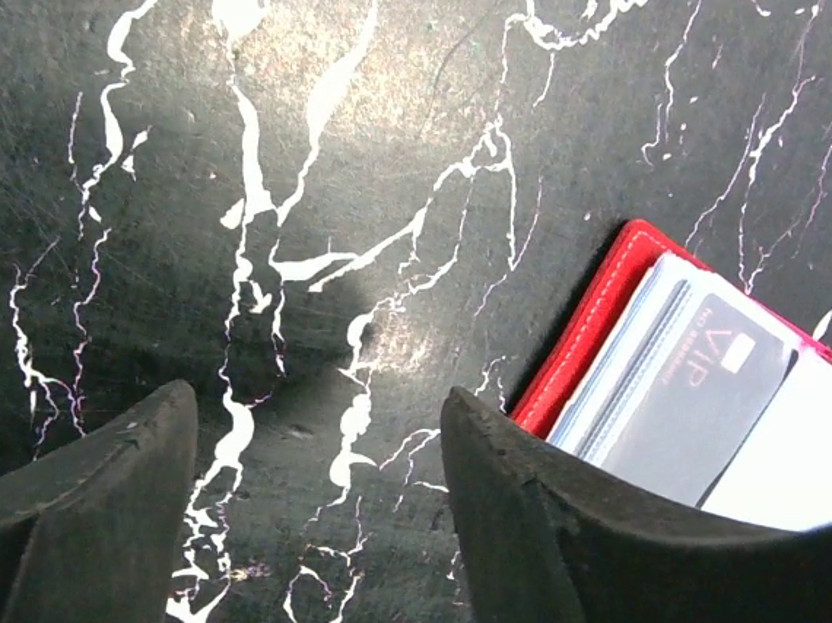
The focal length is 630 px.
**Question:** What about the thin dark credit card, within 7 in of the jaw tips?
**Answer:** yes

